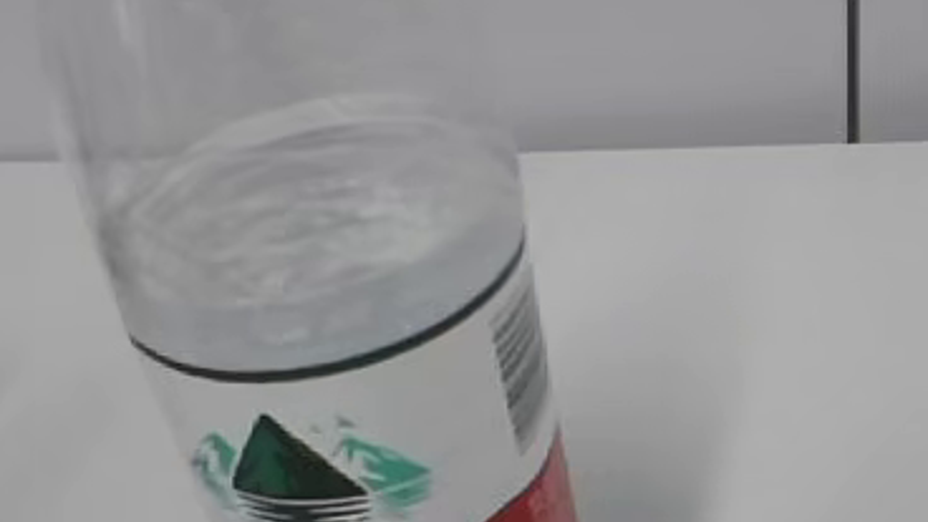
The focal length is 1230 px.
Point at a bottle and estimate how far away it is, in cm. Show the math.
Position in the image: (296, 172)
Edges: (161, 405), (531, 278)
Apparent span = sqrt((531 - 161)^2 + (405 - 278)^2) = 391 px
True span ≈ 5.9 cm
Depth = focal length * true span / apparent span = 1230 * 5.9 / 391 = 18.6 cm
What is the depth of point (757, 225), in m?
0.43
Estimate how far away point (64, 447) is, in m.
0.41
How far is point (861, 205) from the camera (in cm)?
42.4
